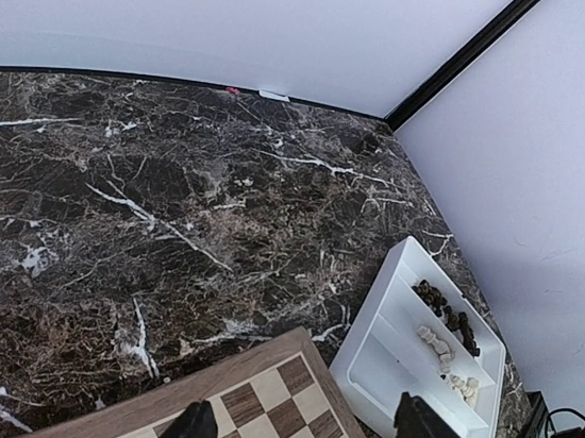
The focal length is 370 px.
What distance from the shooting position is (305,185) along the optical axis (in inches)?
19.89

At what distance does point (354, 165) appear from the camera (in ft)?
2.000

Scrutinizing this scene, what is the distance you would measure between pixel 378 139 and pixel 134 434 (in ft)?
2.190

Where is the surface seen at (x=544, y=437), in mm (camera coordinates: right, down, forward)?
(513, 445, 526)

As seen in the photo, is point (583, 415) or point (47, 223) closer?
point (47, 223)

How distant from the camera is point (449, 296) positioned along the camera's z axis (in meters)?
0.527

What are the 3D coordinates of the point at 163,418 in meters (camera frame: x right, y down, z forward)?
(-0.095, 0.145, 0.229)

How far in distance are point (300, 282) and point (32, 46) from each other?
440 millimetres

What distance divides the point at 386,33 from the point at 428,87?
0.238 metres

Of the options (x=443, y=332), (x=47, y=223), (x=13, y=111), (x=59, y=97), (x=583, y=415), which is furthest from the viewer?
(x=583, y=415)

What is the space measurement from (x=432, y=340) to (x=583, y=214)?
41.7 cm

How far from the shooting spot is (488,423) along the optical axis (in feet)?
1.337

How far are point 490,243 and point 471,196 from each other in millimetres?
113

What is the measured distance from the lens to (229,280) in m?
0.357

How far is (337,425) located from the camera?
0.992ft

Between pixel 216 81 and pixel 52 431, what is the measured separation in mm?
510

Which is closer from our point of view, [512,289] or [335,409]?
[335,409]

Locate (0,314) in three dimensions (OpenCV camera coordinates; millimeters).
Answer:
(-227, 73, 214)

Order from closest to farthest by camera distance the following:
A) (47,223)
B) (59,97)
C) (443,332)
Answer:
(47,223) → (59,97) → (443,332)

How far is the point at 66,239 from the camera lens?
0.915ft

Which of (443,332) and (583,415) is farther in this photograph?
(583,415)

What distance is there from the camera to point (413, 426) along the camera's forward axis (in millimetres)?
77

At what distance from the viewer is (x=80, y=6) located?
0.327 m
